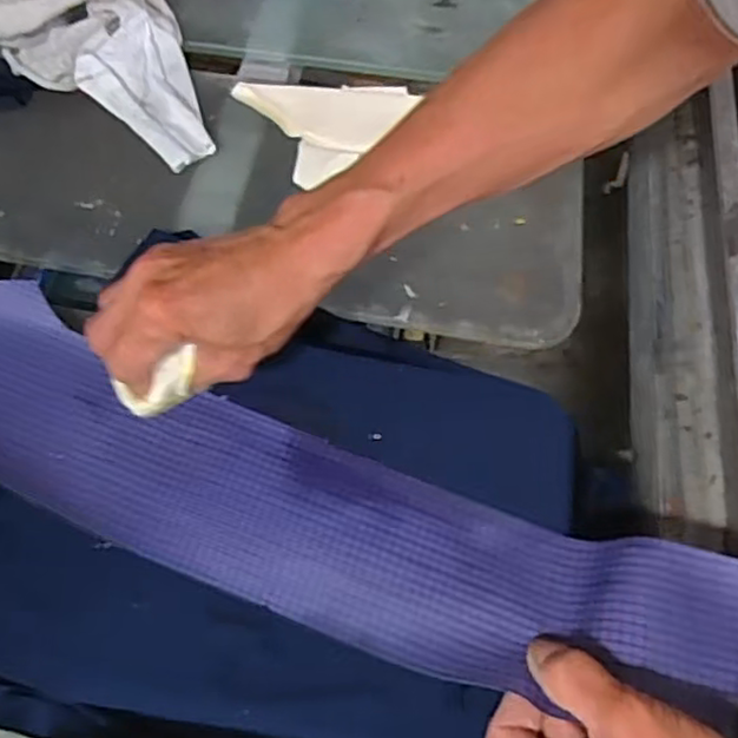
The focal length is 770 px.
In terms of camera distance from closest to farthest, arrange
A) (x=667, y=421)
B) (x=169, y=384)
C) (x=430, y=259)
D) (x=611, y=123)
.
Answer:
(x=611, y=123) < (x=169, y=384) < (x=667, y=421) < (x=430, y=259)

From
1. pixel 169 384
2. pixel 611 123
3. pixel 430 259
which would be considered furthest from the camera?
pixel 430 259

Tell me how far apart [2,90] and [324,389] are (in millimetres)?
333

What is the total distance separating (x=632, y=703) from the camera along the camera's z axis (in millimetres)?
316

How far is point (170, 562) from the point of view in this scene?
38.0cm

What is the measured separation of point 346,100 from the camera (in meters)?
0.532

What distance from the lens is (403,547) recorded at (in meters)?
0.390

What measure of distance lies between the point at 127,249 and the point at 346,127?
0.170m

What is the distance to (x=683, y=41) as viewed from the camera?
1.099 ft

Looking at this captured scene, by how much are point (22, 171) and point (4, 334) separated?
0.145 metres

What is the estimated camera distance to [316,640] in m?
0.370

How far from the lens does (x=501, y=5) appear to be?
602 millimetres

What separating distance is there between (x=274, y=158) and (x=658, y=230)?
0.256 meters

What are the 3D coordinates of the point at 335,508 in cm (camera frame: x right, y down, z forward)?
(-1.8, 7.1, 39.7)

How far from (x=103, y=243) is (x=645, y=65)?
0.325 m

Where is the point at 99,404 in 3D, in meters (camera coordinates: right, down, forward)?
(-0.149, 0.020, 0.414)

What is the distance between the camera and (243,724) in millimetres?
357

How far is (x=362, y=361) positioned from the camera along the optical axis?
1.446ft

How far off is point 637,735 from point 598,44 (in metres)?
0.276

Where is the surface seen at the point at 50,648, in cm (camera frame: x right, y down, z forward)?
(-14.7, 12.8, 35.0)

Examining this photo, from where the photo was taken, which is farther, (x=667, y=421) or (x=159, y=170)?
(x=159, y=170)

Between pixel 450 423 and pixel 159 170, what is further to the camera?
pixel 159 170

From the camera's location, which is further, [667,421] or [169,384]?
[667,421]
